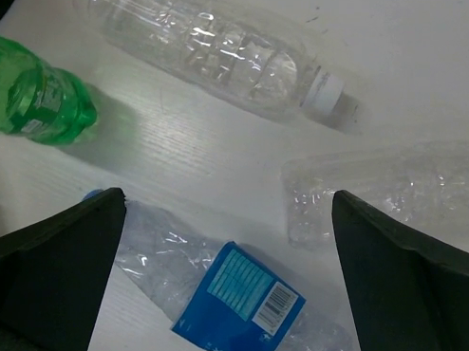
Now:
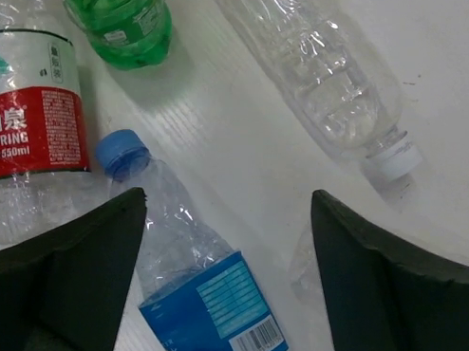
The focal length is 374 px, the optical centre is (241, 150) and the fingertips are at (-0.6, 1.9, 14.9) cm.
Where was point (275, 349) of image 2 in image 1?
[293, 307]
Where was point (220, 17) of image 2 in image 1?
[125, 56]
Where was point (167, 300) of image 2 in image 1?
[188, 312]
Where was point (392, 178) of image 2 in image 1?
[328, 112]
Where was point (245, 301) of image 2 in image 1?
[250, 280]
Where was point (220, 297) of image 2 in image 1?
[229, 288]
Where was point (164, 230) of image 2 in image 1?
[159, 256]
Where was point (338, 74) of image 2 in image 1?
[247, 46]
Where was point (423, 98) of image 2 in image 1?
[331, 25]
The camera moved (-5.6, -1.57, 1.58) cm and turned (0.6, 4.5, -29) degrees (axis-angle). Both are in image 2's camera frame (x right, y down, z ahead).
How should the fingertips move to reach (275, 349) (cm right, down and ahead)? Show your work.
Same point in image 1: (293, 307)
Lens distortion: small
Without the rotation = (293, 307) rotated by (-0.6, -4.5, 29) degrees = (181, 310)
Disparity in x = 181 - 275 = -94 px
Pixels from centre = 181 - 241 = -60 px
Depth = (focal length * move right - pixels from centre * move ahead) / disparity = (374 * (-5.6) - (-60) * 1.58) / (-94) = (-2094.4 - (-94.8)) / (-94) = -1999.6 / (-94) = 21.3 cm
Right of the camera ≈ 2.0 cm
Down from the camera ≈ 11.5 cm
From the fingertips = (right, down, depth) - fingertips = (2.0, 11.5, 21.3) - (-0.6, 1.9, 14.9) = (2.6, 9.6, 6.4) cm
Between the fingers? no
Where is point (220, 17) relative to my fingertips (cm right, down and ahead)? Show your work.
Same point in image 1: (125, 56)
Lens distortion: small
Without the rotation = (125, 56) rotated by (-0.6, -4.5, 29) degrees = (155, 5)
Disparity in x = 155 - 220 = -65 px
Pixels from centre = 155 - 241 = -86 px
Depth = (focal length * move right - pixels from centre * move ahead) / disparity = (374 * (-5.6) - (-86) * 1.58) / (-65) = (-2094.4 - (-135.88)) / (-65) = -1958.52 / (-65) = 30.1 cm
Right of the camera = (x - centre x) * depth / focal length = (220 - 241) * 30.1 / 374 = -1.7 cm
Down from the camera = (y - centre y) * depth / focal length = (17 - 150) * 30.1 / 374 = -10.7 cm
From the fingertips = (right, down, depth) - fingertips = (-1.7, -10.7, 30.1) - (-0.6, 1.9, 14.9) = (-1.1, -12.6, 15.2) cm
Between the fingers? no
